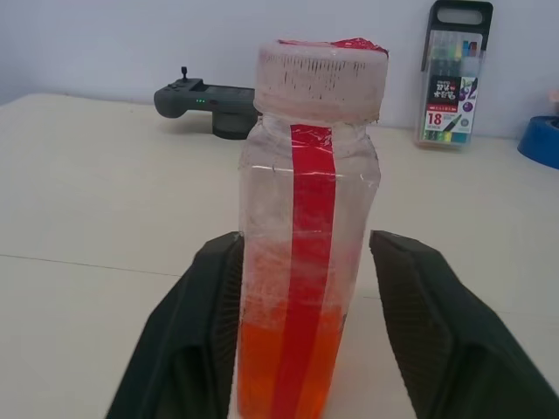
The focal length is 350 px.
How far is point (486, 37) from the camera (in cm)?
46.0
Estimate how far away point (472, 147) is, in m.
0.506
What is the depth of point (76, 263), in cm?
23.7
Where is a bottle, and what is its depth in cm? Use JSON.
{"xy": [311, 174], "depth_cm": 8.9}
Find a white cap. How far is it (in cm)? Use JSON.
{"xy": [328, 82], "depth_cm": 8.3}
